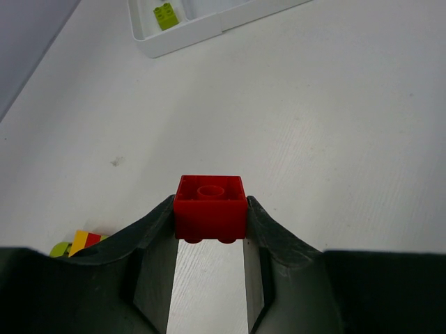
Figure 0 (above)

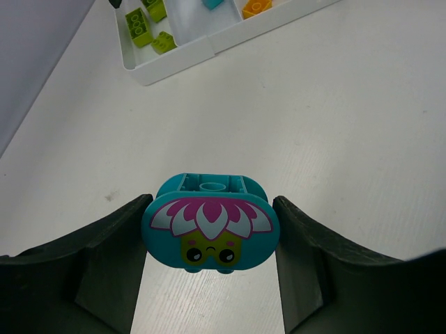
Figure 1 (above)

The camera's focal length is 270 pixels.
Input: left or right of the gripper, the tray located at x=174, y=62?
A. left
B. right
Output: A. left
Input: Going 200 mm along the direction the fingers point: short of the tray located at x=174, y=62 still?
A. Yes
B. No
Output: A. Yes
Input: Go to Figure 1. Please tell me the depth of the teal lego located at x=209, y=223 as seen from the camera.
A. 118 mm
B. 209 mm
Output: A. 118 mm
